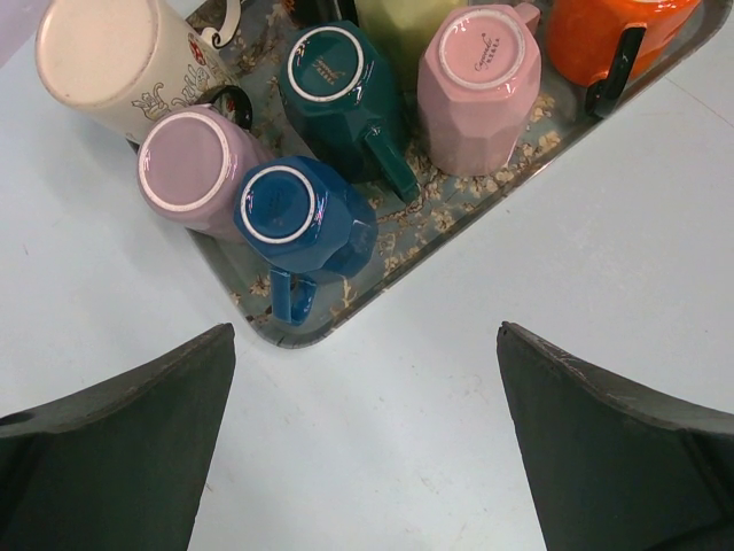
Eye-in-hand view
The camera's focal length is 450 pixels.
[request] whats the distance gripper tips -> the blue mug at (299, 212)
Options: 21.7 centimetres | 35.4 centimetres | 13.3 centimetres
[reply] 13.3 centimetres
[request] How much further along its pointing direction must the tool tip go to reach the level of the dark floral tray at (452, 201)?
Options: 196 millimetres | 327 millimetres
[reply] 196 millimetres
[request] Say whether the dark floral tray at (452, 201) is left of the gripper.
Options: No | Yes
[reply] No
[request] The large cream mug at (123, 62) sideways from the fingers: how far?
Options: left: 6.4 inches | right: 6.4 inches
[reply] left: 6.4 inches
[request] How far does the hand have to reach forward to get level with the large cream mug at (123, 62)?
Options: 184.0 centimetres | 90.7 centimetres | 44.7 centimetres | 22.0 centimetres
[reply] 22.0 centimetres
